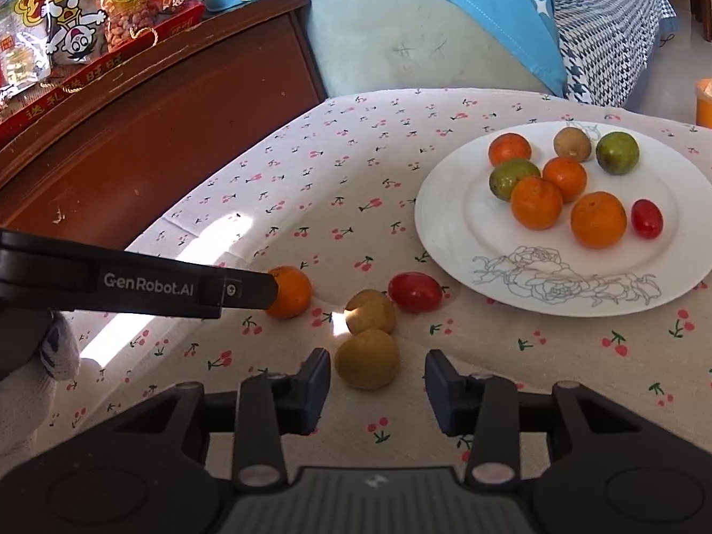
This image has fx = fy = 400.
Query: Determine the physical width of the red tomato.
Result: My estimate is 2.9 centimetres.
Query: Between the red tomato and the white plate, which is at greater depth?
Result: The red tomato is the more distant one.
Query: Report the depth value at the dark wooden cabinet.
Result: It's about 37.3 centimetres away.
